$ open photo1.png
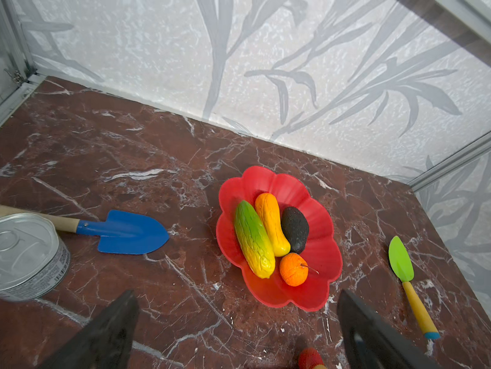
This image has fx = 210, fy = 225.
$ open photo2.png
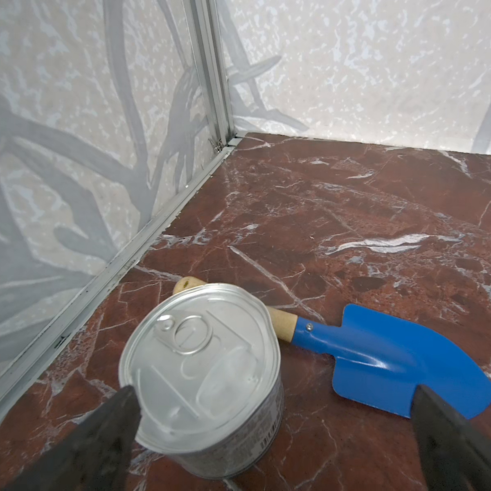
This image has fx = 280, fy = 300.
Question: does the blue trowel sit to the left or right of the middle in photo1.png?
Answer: Left.

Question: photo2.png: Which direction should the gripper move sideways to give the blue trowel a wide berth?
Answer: Left.

